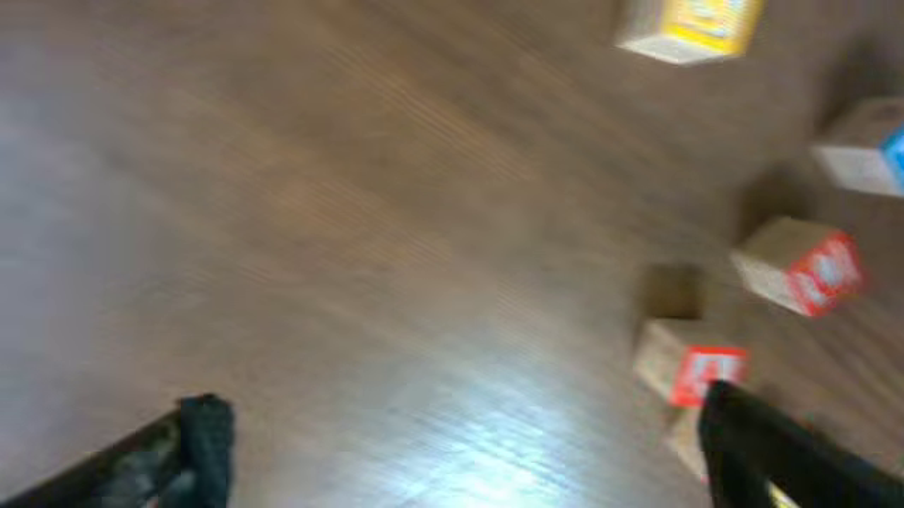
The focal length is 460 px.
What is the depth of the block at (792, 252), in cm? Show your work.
Real size ≈ 4.5 cm
Opposite edges: (770, 221), (830, 307)
Size in pixels = sqrt((830 - 770)^2 + (307 - 221)^2) = 105 px
Depth = focal length * real size / size in pixels = 460 * 4.5 / 105 = 19.7 cm
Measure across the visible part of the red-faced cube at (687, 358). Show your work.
Real size ≈ 4.1 cm
Opposite edges: (662, 397), (708, 328)
Size in pixels = sqrt((708 - 662)^2 + (397 - 328)^2) = 83 px
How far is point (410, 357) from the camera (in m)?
0.210
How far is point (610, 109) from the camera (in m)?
0.192
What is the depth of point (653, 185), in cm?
20.6
